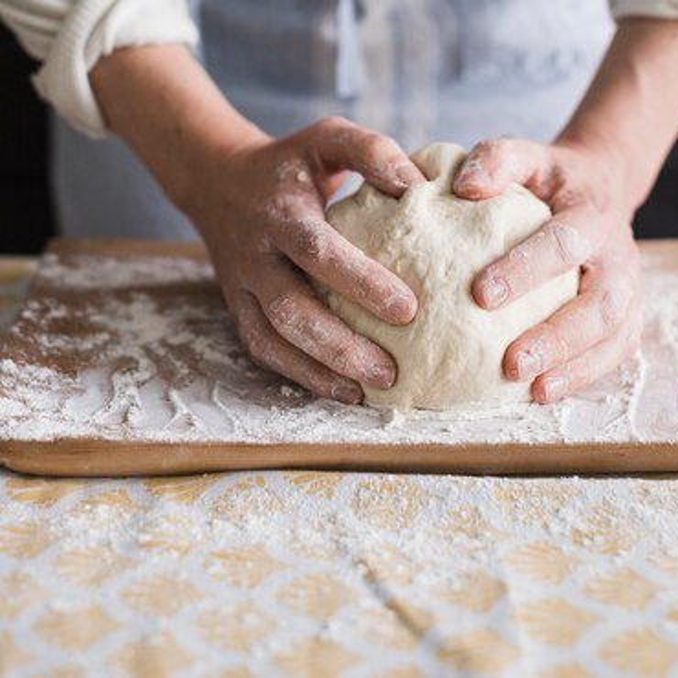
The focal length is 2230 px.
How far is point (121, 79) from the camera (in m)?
1.469
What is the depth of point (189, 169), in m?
1.444
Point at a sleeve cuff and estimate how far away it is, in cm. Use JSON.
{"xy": [109, 30], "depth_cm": 144.8}
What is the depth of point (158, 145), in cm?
146.7
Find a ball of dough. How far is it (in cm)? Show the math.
Position in the image: (444, 286)
Endpoints: (426, 149), (468, 409)
Size in the image = √((468 − 426)² + (409 − 149)²) = 263 px
Physical size ≈ 15.8 cm
Depth = focal length × physical size ÷ size in the image = 2230 × 15.8 ÷ 263 = 134.0 cm
